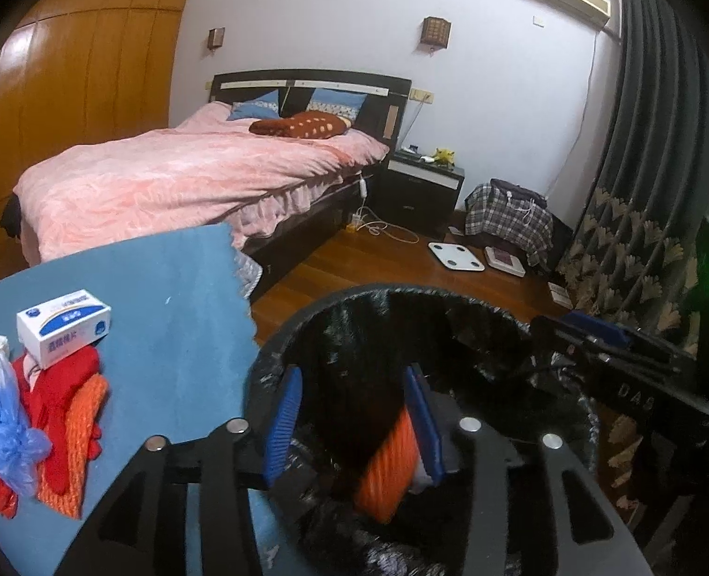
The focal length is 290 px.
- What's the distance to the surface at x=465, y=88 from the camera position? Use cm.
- 153.9 centimeters
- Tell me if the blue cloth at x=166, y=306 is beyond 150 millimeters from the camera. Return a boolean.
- true
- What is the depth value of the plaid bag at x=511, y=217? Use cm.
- 163.9 centimeters
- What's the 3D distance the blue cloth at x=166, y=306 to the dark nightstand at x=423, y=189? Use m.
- 1.667 meters
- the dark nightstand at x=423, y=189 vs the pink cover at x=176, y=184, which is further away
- the dark nightstand
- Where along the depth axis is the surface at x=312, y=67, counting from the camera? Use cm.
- 179.0 centimeters
